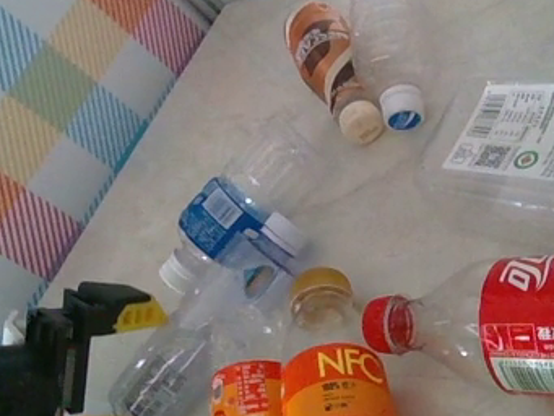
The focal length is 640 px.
> A rope from the camera is just long enough to reach the white lettered bottle at [340, 413]. Would it reach the cap at [402, 101] too?
No.
> If someone denied that the cap at [402, 101] is nearer the camera than the white lettered bottle at [340, 413], would they be right or wrong?
Right.
> Pulling the cap at [402, 101] toward the side edge of the photo it's farthest from: left or right?
Left.
